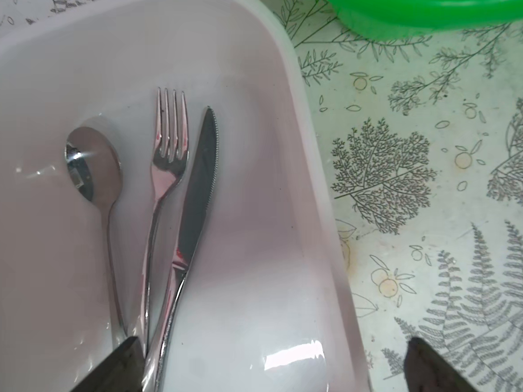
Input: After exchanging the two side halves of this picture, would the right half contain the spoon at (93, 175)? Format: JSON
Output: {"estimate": "yes"}
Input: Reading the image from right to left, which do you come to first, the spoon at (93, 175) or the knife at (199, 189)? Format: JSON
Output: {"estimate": "the knife"}
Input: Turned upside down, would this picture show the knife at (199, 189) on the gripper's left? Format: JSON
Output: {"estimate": "no"}
